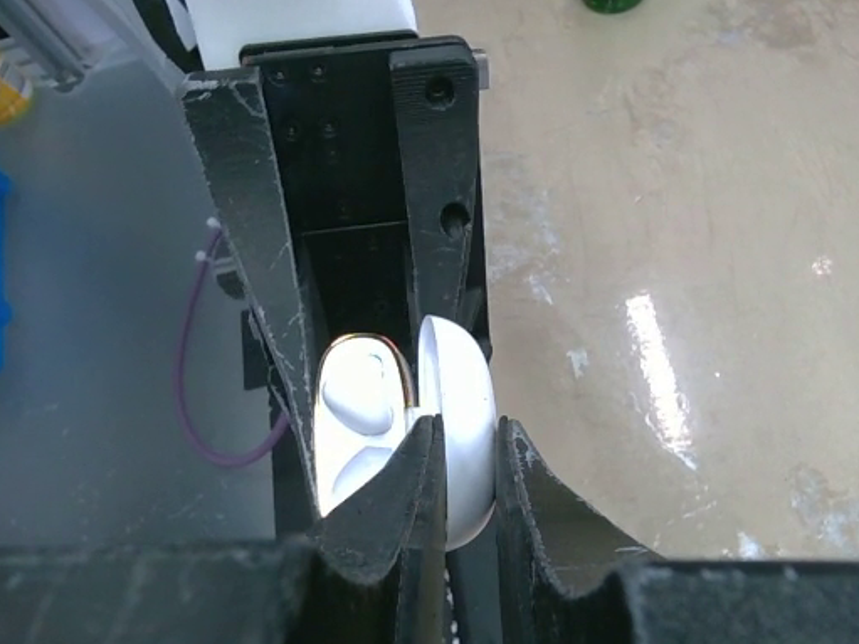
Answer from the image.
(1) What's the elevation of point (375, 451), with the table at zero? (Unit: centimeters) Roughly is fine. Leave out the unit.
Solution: 28
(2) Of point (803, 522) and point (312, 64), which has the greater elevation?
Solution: point (312, 64)
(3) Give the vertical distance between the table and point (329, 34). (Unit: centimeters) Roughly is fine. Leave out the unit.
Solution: 30
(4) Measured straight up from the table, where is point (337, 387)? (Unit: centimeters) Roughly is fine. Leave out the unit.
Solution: 28
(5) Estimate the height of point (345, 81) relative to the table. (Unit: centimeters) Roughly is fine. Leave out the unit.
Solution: 30
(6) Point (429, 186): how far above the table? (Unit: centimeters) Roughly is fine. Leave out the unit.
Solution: 28
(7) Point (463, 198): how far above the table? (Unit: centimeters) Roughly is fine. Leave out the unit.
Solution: 28
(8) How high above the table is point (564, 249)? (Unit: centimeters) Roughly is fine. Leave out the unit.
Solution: 0
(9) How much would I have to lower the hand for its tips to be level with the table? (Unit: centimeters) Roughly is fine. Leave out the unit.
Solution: 28
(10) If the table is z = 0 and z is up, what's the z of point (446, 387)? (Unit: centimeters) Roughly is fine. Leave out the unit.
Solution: 29
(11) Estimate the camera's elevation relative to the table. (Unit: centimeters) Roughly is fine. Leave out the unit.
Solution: 42
